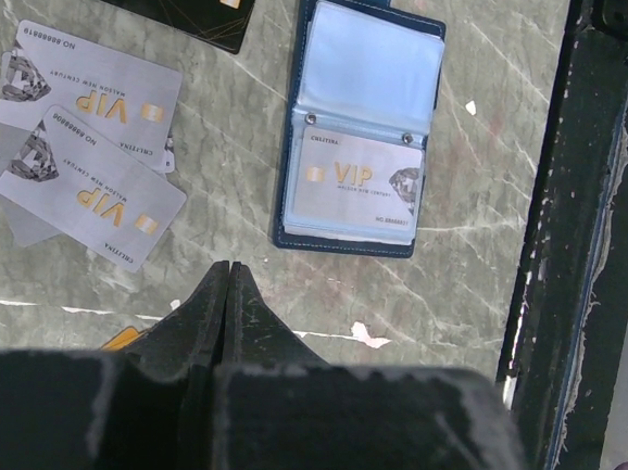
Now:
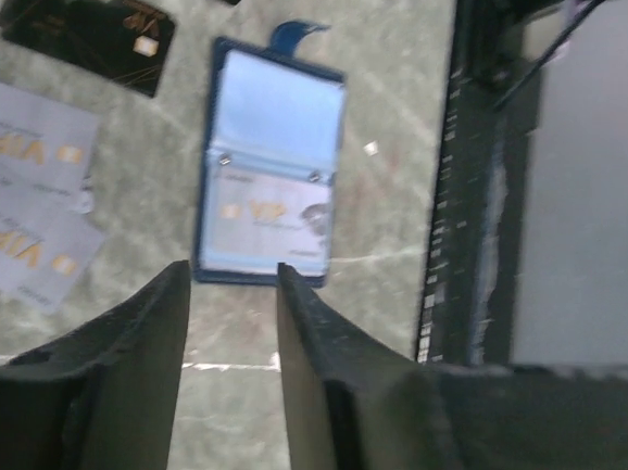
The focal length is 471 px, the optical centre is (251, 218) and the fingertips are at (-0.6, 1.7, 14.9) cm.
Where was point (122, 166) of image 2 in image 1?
[204, 125]
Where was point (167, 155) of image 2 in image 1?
[250, 114]
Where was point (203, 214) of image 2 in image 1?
[286, 176]
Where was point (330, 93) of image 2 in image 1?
[428, 46]
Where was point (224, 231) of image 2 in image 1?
[307, 195]
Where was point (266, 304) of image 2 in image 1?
[348, 272]
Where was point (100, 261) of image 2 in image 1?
[181, 221]
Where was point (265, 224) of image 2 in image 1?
[351, 188]
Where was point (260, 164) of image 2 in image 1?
[347, 124]
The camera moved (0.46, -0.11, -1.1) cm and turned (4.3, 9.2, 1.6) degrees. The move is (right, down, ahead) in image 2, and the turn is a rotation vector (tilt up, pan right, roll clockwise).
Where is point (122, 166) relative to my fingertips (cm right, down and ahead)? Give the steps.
Same point in image 1: (204, 125)
Lens distortion: small
Corrected for the turn = (204, 125) rotated by (-4.3, -9.2, -1.6) degrees = (125, 162)
Shift in y = 162 - 166 = -4 px, too small to triangulate
Estimated depth ~ 27.8 cm
Right of the camera = (x - centre x) * depth / focal length = (122 - 251) * 27.8 / 471 = -7.6 cm
Down from the camera = (y - centre y) * depth / focal length = (166 - 218) * 27.8 / 471 = -3.1 cm
From the fingertips = (right, down, depth) - fingertips = (-7.6, -3.1, 27.8) - (-0.6, 1.7, 14.9) = (-7.0, -4.8, 12.9) cm
Between the fingers? no
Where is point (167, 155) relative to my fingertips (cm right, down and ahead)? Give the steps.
Same point in image 1: (250, 114)
Lens distortion: small
Corrected for the turn = (250, 114) rotated by (-4.3, -9.2, -1.6) degrees = (172, 151)
Shift in x = 172 - 167 = 5 px, too small to triangulate
Estimated depth ~ 29.1 cm
Right of the camera = (x - centre x) * depth / focal length = (167 - 251) * 29.1 / 471 = -5.2 cm
Down from the camera = (y - centre y) * depth / focal length = (155 - 218) * 29.1 / 471 = -3.9 cm
From the fingertips = (right, down, depth) - fingertips = (-5.2, -3.9, 29.1) - (-0.6, 1.7, 14.9) = (-4.6, -5.6, 14.2) cm
Between the fingers? no
